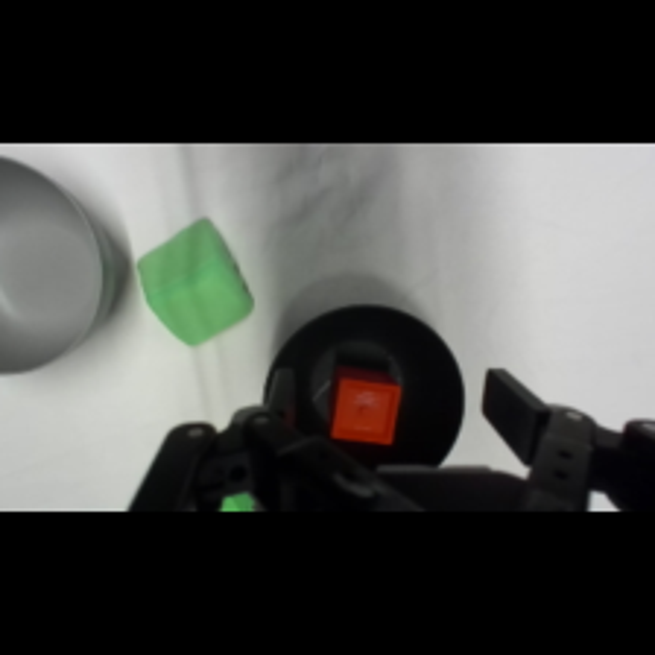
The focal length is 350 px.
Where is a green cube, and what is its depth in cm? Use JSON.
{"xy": [194, 279], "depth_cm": 30.3}
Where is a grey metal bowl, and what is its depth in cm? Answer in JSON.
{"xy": [51, 264], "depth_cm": 34.1}
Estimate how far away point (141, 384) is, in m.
0.358
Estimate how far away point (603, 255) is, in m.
0.354
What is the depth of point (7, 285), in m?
0.341
